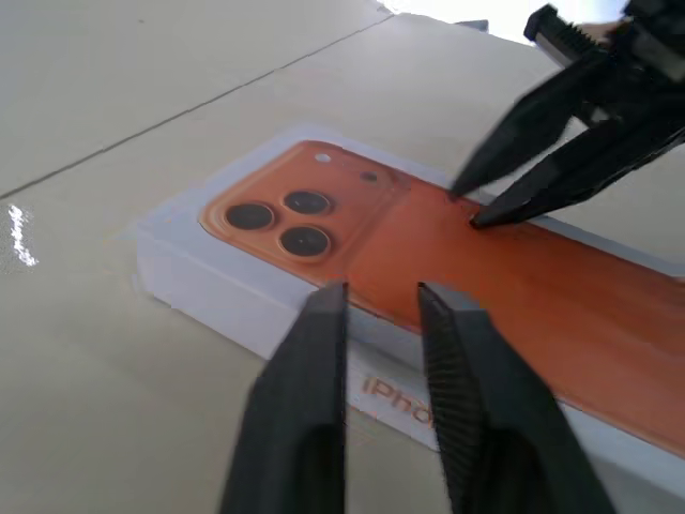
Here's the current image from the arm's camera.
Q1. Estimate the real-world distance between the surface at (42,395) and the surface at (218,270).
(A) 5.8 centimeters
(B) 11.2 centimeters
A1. A

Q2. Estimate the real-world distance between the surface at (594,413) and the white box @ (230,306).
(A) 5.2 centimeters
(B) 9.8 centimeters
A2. B

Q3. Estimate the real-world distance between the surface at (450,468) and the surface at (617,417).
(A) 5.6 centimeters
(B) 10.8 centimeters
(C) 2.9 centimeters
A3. A

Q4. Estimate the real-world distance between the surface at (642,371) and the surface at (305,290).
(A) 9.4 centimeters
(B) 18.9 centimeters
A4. A

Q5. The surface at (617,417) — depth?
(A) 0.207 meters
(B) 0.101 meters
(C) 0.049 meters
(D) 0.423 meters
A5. B

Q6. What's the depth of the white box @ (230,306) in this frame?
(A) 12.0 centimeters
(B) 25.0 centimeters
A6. A

